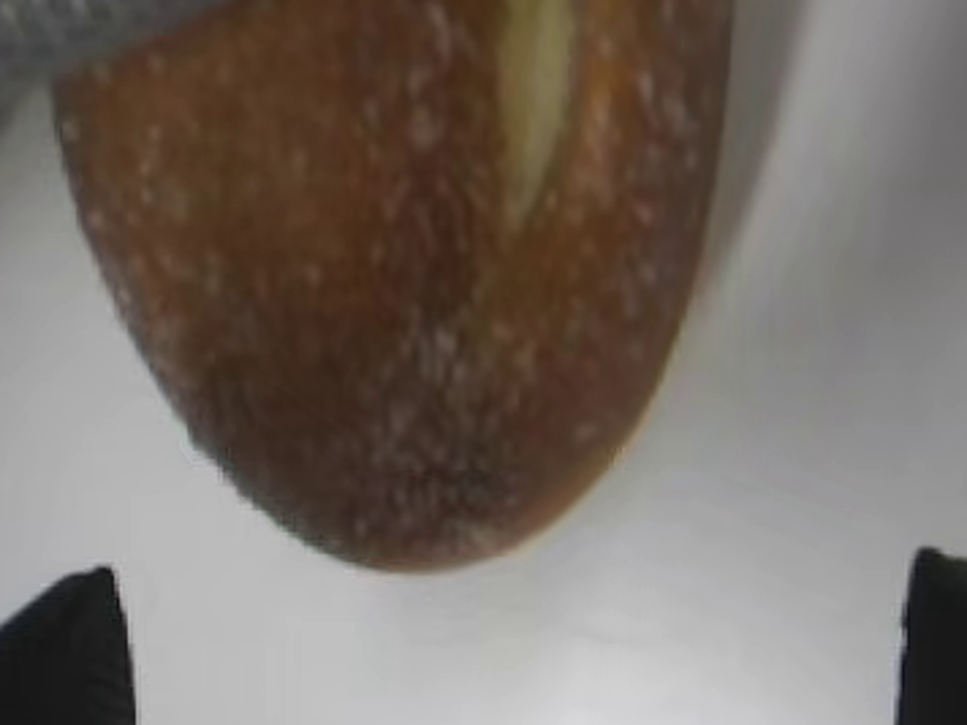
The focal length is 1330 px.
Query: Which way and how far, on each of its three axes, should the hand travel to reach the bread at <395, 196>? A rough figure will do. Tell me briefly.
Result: Estimate: 1 cm to the left, 4 cm up and 1 cm forward.
